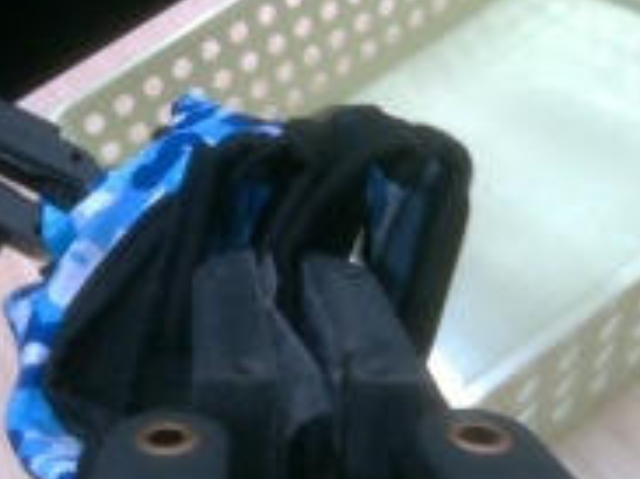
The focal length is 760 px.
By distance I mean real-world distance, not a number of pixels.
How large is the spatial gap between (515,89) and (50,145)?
25.7cm

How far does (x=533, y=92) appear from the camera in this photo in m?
0.372

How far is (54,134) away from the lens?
7.01 inches

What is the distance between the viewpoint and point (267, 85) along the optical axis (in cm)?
36.1

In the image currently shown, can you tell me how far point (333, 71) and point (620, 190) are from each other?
0.464 feet

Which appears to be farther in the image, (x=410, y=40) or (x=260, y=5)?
(x=410, y=40)

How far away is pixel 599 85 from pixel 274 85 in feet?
0.479

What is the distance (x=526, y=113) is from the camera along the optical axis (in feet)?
1.192

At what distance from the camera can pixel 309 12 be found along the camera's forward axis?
1.164 feet

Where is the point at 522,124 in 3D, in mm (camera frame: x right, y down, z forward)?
(89, -51, 360)

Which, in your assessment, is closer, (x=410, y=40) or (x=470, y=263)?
(x=470, y=263)

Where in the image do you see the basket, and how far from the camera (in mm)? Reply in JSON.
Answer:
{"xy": [585, 68], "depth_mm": 375}

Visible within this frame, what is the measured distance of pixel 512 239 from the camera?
12.60 inches

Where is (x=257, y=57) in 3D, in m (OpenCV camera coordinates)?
(-0.030, -0.083, 0.351)

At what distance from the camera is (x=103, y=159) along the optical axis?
328mm

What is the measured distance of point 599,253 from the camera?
0.307 m

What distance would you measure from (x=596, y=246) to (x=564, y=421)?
0.083 m

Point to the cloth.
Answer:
[306, 246]

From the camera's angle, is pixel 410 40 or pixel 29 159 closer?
pixel 29 159
